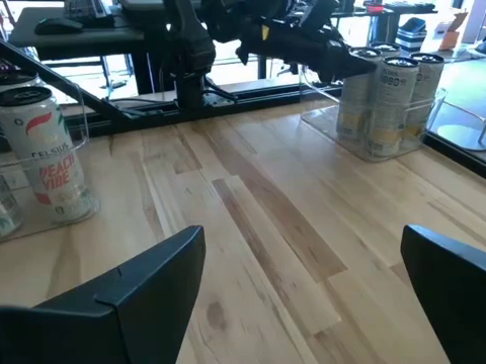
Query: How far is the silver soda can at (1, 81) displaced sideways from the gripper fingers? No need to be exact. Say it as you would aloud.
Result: left: three hundred twenty millimetres
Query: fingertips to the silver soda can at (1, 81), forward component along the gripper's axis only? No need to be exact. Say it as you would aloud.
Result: two hundred eighty-five millimetres
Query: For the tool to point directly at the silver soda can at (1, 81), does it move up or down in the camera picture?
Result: up
